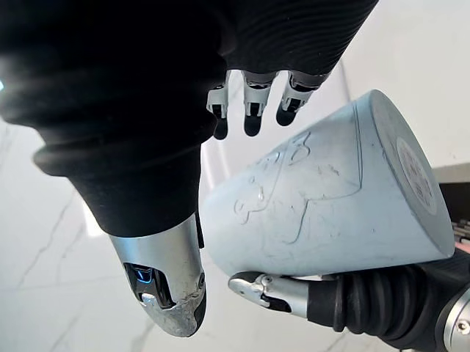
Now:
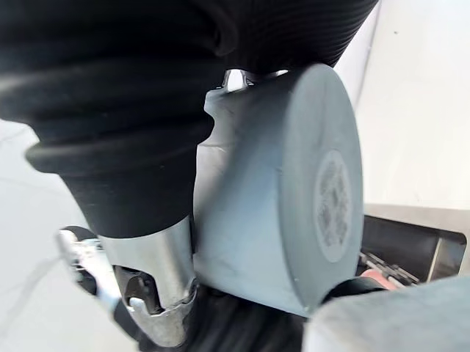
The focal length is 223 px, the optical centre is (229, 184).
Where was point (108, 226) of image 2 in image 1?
on the gripper
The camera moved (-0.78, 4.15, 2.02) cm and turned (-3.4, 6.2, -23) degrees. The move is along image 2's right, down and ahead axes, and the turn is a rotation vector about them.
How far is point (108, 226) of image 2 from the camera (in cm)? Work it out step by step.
Match in image 1: it moves with the camera, so can't triangulate
Depth ~ 6.2 cm
